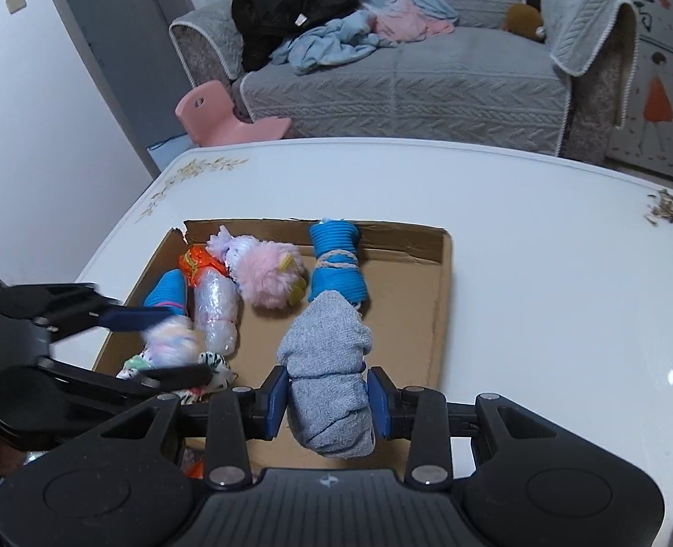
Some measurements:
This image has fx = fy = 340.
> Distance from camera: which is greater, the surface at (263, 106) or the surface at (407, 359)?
The surface at (263, 106).
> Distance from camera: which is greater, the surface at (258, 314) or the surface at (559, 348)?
The surface at (258, 314).
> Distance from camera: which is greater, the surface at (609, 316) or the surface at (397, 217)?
The surface at (397, 217).
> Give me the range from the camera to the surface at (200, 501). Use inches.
Approx. 1.9 inches.
